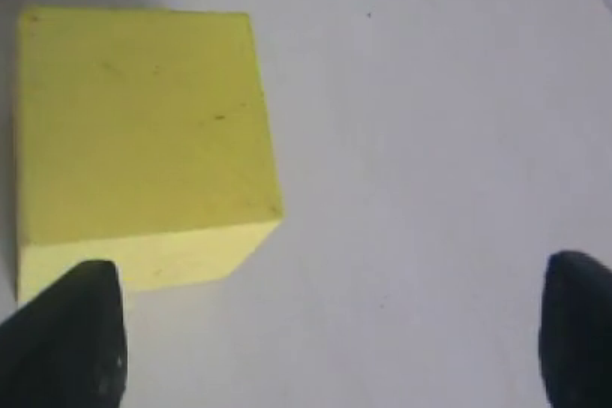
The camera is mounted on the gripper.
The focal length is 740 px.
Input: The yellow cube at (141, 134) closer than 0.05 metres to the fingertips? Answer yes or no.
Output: No
